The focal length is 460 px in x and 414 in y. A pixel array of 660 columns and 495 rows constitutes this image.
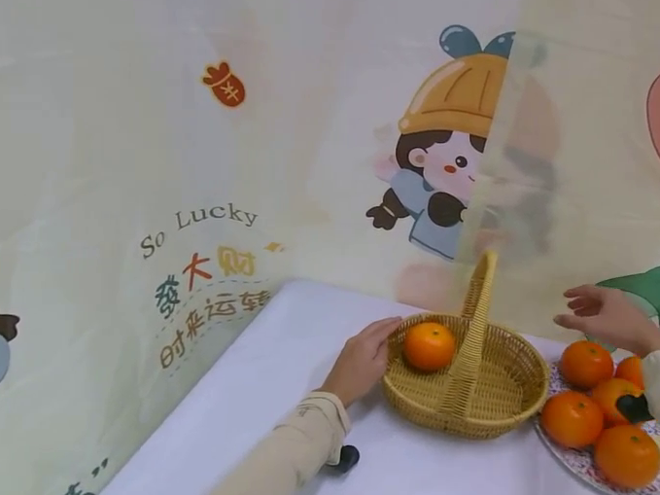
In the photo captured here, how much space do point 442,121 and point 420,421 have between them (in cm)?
44.6

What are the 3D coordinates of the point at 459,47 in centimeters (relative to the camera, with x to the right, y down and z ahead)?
(15.8, -27.3, 54.5)

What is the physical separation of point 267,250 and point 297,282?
0.10 m

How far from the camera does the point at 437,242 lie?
70.8cm

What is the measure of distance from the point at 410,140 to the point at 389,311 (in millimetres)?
337

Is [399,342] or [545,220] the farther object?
[399,342]

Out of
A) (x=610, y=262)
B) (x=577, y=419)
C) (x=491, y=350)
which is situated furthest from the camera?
(x=491, y=350)

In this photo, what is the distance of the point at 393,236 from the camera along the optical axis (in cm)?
74.9

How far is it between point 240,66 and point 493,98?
0.32 metres

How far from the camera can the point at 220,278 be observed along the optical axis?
0.83 m

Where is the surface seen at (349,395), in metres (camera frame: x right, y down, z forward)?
(0.024, 0.202, 0.567)

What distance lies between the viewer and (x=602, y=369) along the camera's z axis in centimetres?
60.5

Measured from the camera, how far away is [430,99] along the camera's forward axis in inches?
23.20

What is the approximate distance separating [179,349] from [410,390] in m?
0.38

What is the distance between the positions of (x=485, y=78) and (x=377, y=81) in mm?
142

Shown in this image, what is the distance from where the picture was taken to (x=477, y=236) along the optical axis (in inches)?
26.01

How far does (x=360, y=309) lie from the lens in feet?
2.67

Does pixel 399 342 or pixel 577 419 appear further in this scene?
pixel 399 342

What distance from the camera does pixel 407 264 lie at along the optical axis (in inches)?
30.03

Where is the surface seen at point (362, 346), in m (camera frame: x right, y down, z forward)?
(0.043, 0.145, 0.605)

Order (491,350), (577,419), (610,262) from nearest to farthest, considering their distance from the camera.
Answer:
(577,419)
(610,262)
(491,350)

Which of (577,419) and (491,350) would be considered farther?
(491,350)

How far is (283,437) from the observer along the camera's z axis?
481 mm
